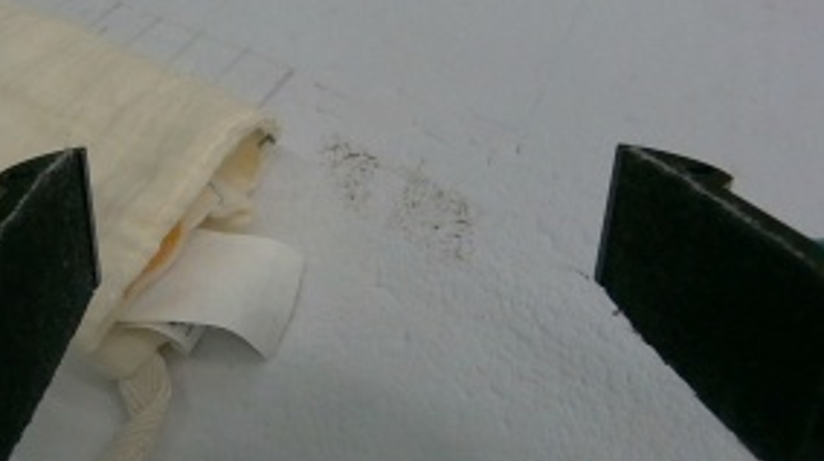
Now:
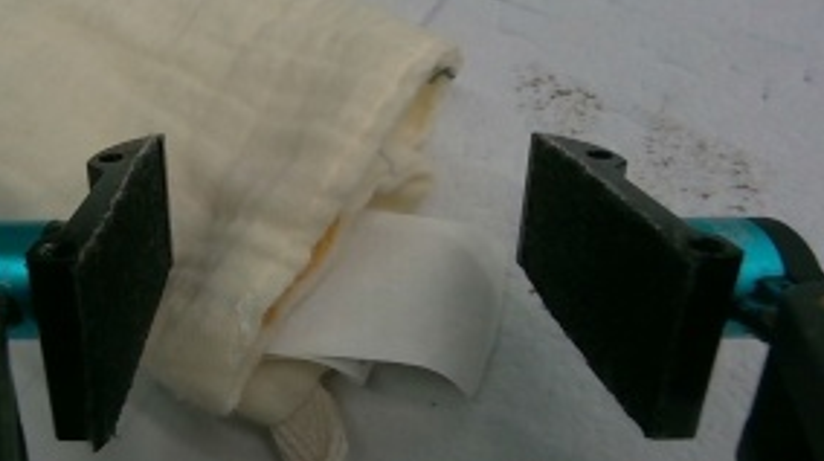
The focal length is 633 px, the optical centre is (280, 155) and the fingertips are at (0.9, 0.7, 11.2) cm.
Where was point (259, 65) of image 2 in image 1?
[131, 119]
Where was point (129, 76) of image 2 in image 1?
[34, 126]
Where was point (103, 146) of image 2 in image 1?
[9, 164]
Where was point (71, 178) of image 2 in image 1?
out of view
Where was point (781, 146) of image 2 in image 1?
[492, 195]
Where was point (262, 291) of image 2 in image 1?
[125, 271]
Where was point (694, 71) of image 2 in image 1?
[445, 142]
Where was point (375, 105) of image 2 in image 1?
[210, 147]
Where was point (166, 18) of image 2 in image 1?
[66, 88]
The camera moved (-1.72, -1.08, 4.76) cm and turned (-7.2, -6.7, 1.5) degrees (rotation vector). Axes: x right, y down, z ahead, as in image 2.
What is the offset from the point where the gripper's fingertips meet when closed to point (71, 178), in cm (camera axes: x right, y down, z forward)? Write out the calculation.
In image 1: out of view, so can't triangulate
Depth ≈ 9.9 cm
Right of the camera = (x - centre x) × depth / focal length = (71 - 280) × 9.9 / 633 = -3.3 cm
Down from the camera = (y - centre y) × depth / focal length = (178 - 155) × 9.9 / 633 = 0.4 cm
From the fingertips = (right, down, depth) - fingertips = (-3.3, 0.4, 9.9) - (0.9, 0.7, 11.2) = (-4.2, -0.3, -1.3) cm
Is that point where the fingertips would close? maybe
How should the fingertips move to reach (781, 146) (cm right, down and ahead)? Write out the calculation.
In image 1: (492, 195)
Lens distortion: small
Without the rotation = (492, 195) rotated by (7.2, 6.7, -1.5) degrees = (578, 108)
Parallax in x = 578 - 781 = -203 px
Pixels from centre = 578 - 280 = 298 px
Depth = (focal length × move right - pixels from centre × move ahead) / parallax = (633 × (-1.72) - 298 × 4.76) / (-203) = (-1088.76 - 1418.48) / (-203) = -2507.24 / (-203) = 12.4 cm
Right of the camera = (x - centre x) × depth / focal length = (781 - 280) × 12.4 / 633 = 9.8 cm
Down from the camera = (y - centre y) × depth / focal length = (146 - 155) × 12.4 / 633 = -0.2 cm
From the fingertips = (right, down, depth) - fingertips = (9.8, -0.2, 12.4) - (0.9, 0.7, 11.2) = (8.9, -0.9, 1.2) cm
Is that point where the fingertips would close? no
